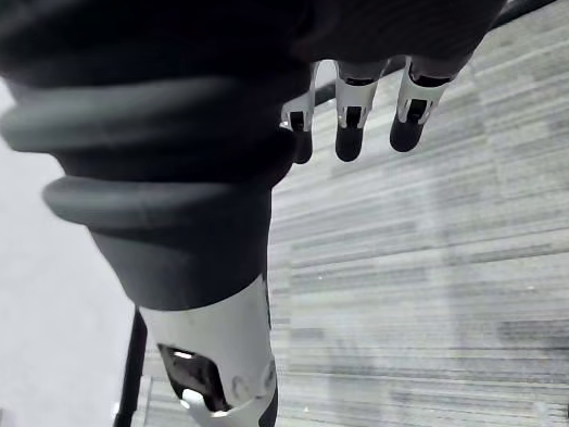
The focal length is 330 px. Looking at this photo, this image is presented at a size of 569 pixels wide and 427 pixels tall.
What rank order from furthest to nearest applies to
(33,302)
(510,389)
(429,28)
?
(33,302), (510,389), (429,28)

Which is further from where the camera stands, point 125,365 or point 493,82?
point 125,365

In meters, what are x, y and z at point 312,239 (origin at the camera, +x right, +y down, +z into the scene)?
(0.064, 0.059, 0.747)

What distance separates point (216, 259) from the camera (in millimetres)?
61

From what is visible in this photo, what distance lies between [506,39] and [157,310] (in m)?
0.81

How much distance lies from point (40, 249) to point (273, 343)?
1.988 feet

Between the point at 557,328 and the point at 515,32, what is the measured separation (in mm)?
547

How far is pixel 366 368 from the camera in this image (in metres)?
0.59

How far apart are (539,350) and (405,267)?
0.753 ft

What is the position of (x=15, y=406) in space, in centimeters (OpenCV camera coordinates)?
(-57.1, 41.2, 70.6)

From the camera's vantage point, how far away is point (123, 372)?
2.929 feet

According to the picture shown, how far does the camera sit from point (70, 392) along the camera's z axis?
2.586 feet

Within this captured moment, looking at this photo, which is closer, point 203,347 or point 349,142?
point 203,347

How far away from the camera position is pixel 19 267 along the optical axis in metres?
0.78

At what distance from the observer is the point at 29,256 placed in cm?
79.8

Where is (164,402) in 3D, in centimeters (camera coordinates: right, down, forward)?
(-31.5, 49.7, 86.7)

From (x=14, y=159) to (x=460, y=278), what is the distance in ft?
3.36

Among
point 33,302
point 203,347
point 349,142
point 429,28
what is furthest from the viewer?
point 33,302

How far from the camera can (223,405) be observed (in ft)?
0.32

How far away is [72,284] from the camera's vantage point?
2.794ft

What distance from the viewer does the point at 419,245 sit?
0.60 meters

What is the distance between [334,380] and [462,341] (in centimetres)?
24.5

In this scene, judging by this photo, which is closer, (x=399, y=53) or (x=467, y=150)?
(x=399, y=53)
